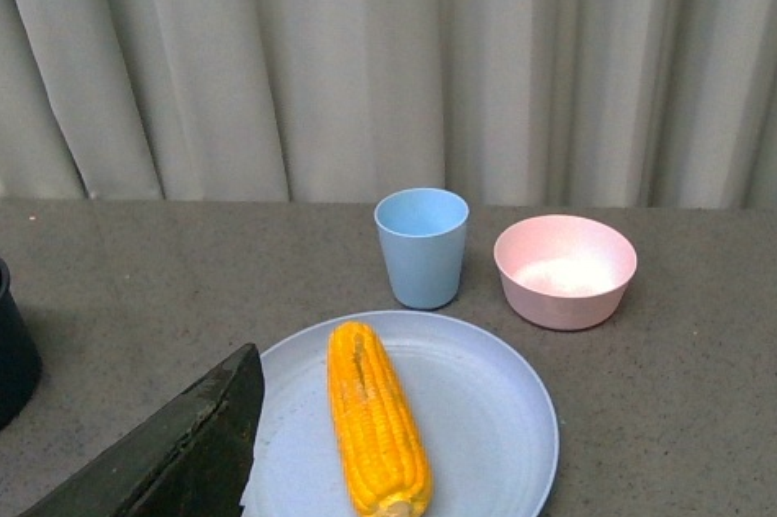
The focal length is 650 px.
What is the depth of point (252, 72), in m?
0.645
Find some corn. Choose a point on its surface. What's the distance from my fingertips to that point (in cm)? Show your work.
Where the fingertips would meet: pixel (516, 360), depth ≈ 10.0 cm
Corn: pixel (378, 439), depth ≈ 37.3 cm
Ahead = object depth - fingertip depth = 37.3 - 10.0 = 27.3 cm
Right of the fingertips ≈ -5.8 cm
Down from the fingertips ≈ 10.7 cm
Total distance = √(ahead² + right² + down²) = √(27.3² + (-5.8)² + 10.7²) = 29.9 cm
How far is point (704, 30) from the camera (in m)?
0.643
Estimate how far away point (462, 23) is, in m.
0.644
